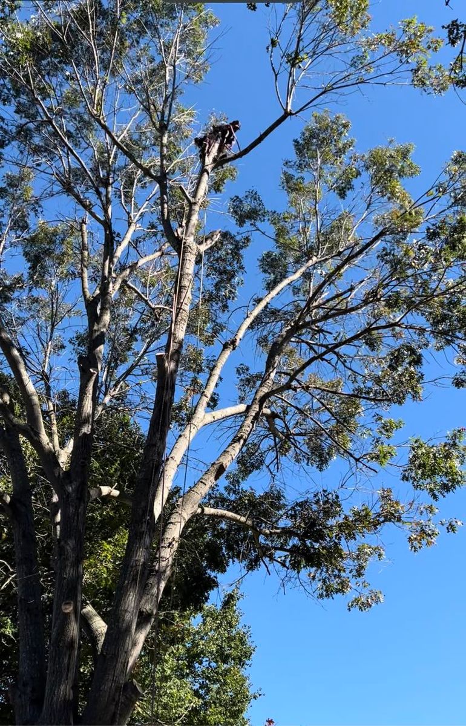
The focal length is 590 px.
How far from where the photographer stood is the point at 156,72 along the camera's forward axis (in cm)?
862

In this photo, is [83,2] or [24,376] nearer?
[24,376]

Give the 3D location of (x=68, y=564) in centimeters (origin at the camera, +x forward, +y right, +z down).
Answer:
(423, -118, 145)

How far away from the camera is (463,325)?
23.4ft

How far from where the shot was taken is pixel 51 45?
8203 millimetres

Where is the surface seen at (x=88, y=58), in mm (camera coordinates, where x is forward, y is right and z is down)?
(8070, -1971, -4161)

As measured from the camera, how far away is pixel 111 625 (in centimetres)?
386

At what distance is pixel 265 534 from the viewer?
6.05 m

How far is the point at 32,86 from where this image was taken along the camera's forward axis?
7.65m

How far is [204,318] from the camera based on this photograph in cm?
955

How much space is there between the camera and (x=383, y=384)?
315 inches

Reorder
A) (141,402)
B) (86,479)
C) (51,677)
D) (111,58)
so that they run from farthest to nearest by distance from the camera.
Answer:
(141,402), (111,58), (86,479), (51,677)

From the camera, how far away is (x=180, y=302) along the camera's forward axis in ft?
17.5

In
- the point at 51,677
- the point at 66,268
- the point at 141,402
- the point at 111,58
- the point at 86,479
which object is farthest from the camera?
the point at 66,268

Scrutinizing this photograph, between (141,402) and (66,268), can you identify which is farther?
(66,268)

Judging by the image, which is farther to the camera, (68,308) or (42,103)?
(68,308)

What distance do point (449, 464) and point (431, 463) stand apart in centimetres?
21

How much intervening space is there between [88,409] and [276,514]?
10.4 feet

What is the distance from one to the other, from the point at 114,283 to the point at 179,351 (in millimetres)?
2121

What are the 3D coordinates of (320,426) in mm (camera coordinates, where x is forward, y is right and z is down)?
(7277, 1077, 786)

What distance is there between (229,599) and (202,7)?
8.32 meters

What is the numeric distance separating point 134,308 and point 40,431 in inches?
207

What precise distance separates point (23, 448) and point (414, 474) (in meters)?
6.11
